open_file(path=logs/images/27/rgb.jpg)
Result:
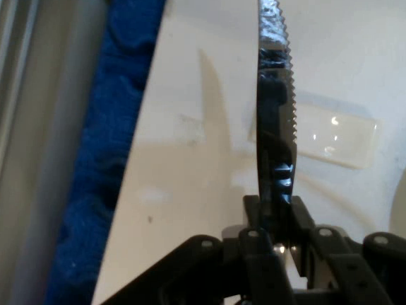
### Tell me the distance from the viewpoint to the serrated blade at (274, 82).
Approx. 0.169 metres

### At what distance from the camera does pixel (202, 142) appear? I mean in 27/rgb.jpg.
Approx. 0.297 metres

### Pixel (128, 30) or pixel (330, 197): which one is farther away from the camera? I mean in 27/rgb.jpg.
Pixel (128, 30)

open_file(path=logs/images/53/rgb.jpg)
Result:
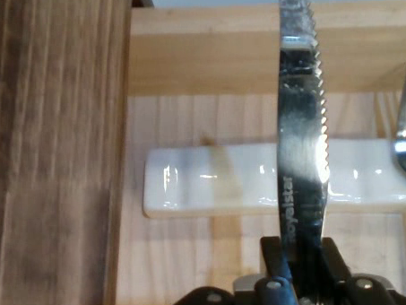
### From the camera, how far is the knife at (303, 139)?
Approx. 0.171 metres

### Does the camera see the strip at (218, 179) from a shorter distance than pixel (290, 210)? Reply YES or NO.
NO

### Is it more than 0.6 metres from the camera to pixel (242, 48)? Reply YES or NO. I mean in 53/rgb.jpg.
NO

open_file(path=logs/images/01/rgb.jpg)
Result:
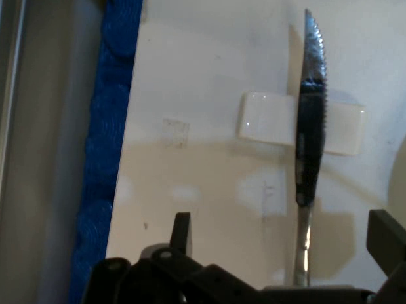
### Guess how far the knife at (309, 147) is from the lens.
Approx. 0.242 metres

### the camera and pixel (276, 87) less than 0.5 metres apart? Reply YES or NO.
YES

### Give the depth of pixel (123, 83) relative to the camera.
Approx. 0.502 metres

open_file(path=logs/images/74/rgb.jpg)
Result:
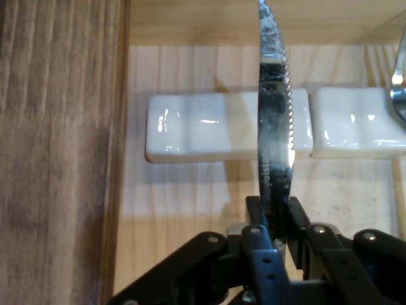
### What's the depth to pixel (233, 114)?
Approx. 0.247 metres

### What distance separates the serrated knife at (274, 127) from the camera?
Approx. 0.171 metres

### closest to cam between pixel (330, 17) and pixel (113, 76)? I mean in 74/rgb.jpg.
Pixel (113, 76)

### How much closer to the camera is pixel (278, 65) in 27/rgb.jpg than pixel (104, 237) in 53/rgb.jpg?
0.069 metres

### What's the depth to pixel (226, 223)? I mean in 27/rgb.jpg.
Approx. 0.298 metres

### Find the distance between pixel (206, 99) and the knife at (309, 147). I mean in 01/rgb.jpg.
Approx. 0.076 metres

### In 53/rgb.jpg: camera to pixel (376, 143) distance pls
Approx. 0.330 metres

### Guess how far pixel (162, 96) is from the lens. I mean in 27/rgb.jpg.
Approx. 0.299 metres

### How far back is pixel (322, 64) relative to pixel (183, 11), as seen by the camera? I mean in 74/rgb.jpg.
Approx. 0.036 metres

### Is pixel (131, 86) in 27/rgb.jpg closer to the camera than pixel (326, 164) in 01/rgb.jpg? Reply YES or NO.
NO

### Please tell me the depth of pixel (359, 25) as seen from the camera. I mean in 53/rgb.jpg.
Approx. 0.282 metres

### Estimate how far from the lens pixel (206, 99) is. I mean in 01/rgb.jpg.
Approx. 0.271 metres

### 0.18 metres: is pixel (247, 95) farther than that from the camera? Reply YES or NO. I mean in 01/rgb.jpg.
YES

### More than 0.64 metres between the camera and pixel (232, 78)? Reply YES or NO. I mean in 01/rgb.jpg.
NO

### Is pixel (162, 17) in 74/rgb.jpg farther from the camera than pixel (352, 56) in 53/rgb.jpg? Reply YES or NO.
NO

